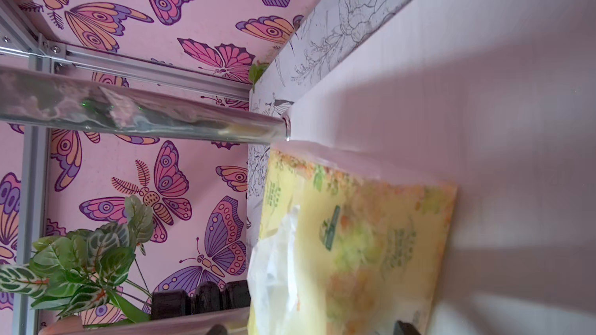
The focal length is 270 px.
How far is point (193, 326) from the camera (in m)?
0.206
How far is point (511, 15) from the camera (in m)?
0.088
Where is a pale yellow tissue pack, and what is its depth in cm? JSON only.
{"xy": [347, 254], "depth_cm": 9.3}
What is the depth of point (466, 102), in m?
0.101
